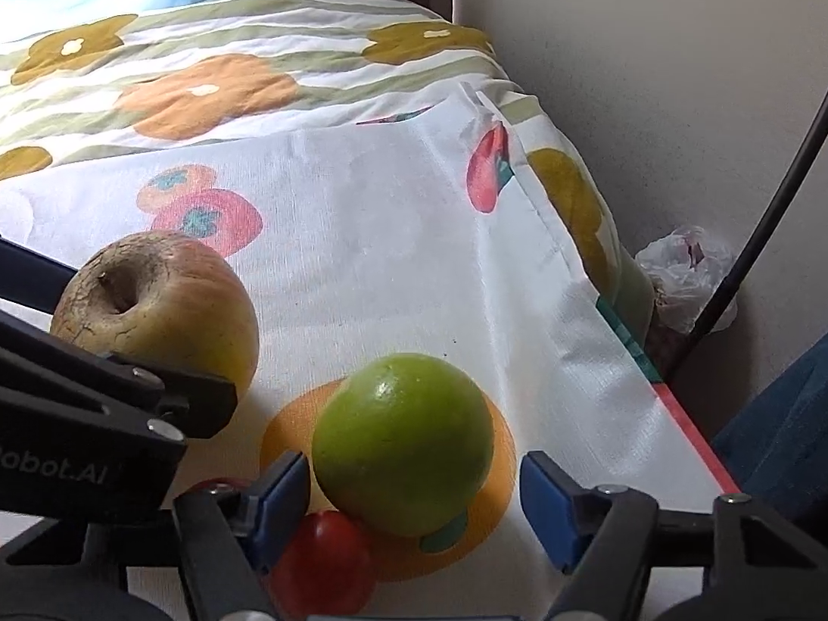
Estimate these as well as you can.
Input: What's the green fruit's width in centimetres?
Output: roughly 4.3 cm
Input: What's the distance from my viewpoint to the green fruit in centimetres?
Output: roughly 12.6 cm
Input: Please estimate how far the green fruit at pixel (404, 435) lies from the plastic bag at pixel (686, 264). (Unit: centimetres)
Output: roughly 68.8 cm
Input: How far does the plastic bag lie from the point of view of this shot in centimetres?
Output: roughly 69.3 cm
